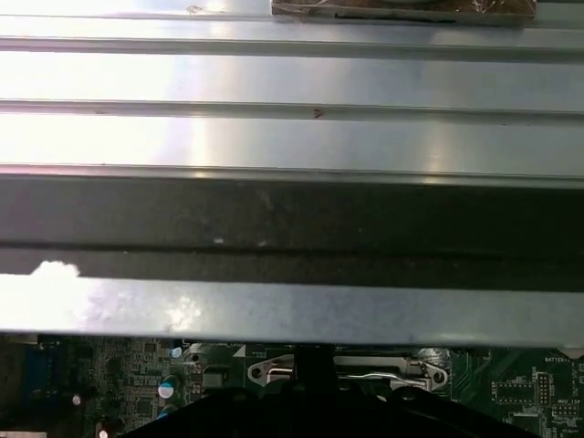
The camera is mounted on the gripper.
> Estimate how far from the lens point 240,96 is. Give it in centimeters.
22.3 centimeters.
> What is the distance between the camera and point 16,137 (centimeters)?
21.9 centimeters.
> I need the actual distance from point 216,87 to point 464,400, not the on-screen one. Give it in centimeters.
22.4 centimeters.
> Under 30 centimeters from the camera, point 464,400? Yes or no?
Yes.
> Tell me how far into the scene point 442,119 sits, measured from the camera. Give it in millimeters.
223 millimeters.
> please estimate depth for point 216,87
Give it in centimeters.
22.2 centimeters.
